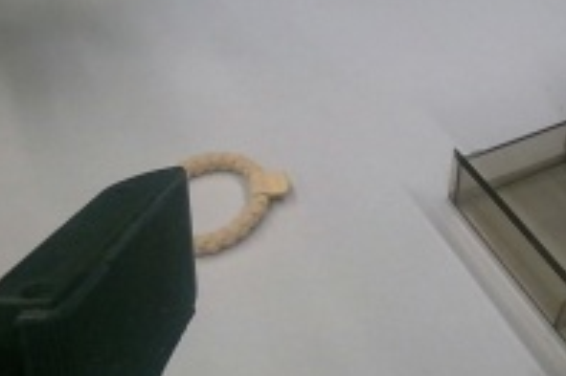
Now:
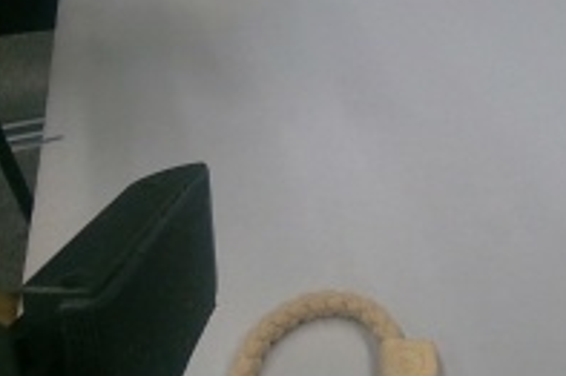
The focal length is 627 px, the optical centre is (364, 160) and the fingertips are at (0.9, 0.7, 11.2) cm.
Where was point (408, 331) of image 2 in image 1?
[267, 168]
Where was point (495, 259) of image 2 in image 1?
[328, 129]
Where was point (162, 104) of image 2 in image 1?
[69, 64]
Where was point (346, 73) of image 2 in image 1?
[214, 33]
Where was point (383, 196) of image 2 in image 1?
[247, 101]
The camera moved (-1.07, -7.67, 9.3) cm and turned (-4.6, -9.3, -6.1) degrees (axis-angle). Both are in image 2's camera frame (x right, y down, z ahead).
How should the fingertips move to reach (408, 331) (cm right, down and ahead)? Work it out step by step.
Match in image 1: (267, 168)
Lens distortion: small
With the camera's turn undone = (267, 168) rotated by (4.6, 9.3, 6.1) degrees = (372, 113)
Disparity in y = 113 - 331 = -218 px
Pixels from centre = 113 - 160 = -47 px
Depth = (focal length × move down - pixels from centre × move ahead) / disparity = (627 × (-7.67) - (-47) × 9.3) / (-218) = (-4809.09 - (-437.1)) / (-218) = -4371.99 / (-218) = 20.1 cm
Right of the camera = (x - centre x) × depth / focal length = (408 - 364) × 20.1 / 627 = 1.4 cm
Down from the camera = (y - centre y) × depth / focal length = (331 - 160) × 20.1 / 627 = 5.5 cm
Offset = (right, down, depth) - fingertips = (1.4, 5.5, 20.1) - (0.9, 0.7, 11.2) = (0.5, 4.8, 8.9) cm
Between the fingers? no
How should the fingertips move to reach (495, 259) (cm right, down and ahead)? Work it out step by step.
Match in image 1: (328, 129)
Lens distortion: small
With the camera's turn undone = (328, 129) rotated by (4.6, 9.3, 6.1) degrees = (436, 80)
Disparity in y = 80 - 259 = -179 px
Pixels from centre = 80 - 160 = -80 px
Depth = (focal length × move down - pixels from centre × move ahead) / disparity = (627 × (-7.67) - (-80) × 9.3) / (-179) = (-4809.09 - (-744)) / (-179) = -4065.09 / (-179) = 22.7 cm
Right of the camera = (x - centre x) × depth / focal length = (495 - 364) × 22.7 / 627 = 4.7 cm
Down from the camera = (y - centre y) × depth / focal length = (259 - 160) × 22.7 / 627 = 3.6 cm
Offset = (right, down, depth) - fingertips = (4.7, 3.6, 22.7) - (0.9, 0.7, 11.2) = (3.8, 2.9, 11.5) cm
Between the fingers? no
